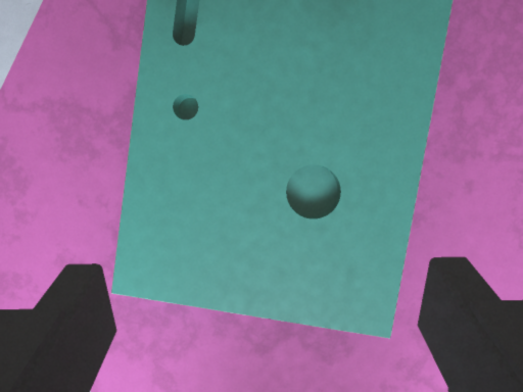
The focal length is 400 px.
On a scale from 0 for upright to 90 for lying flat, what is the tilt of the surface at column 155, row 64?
Approximately 90 degrees.

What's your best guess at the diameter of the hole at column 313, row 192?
Approximately 31 millimeters.

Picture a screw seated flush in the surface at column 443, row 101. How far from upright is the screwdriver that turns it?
Approximately 0 degrees.

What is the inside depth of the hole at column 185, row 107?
Approximately 13 millimeters.

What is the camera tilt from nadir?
Approximately 5 degrees.

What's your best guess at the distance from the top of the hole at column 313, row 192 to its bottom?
Approximately 12 millimeters.

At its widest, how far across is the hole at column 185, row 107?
Approximately 15 millimeters.

